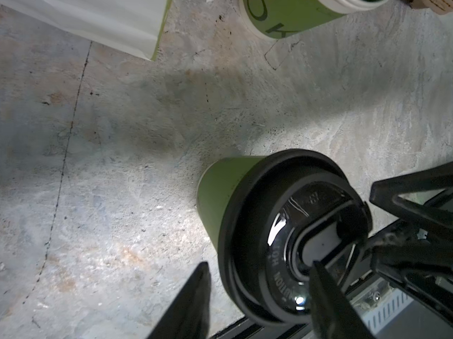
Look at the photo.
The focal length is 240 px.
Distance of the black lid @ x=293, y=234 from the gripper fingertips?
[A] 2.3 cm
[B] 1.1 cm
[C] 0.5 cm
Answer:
A
